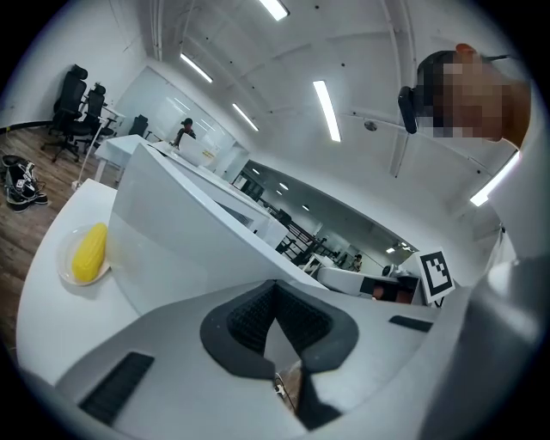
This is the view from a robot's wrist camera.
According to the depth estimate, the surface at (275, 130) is 16 ft from the camera.
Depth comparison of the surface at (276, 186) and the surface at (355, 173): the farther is the surface at (276, 186).
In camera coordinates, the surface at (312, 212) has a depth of 16 ft.
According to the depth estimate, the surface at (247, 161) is 18 ft from the camera.
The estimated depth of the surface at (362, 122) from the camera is 7 ft.
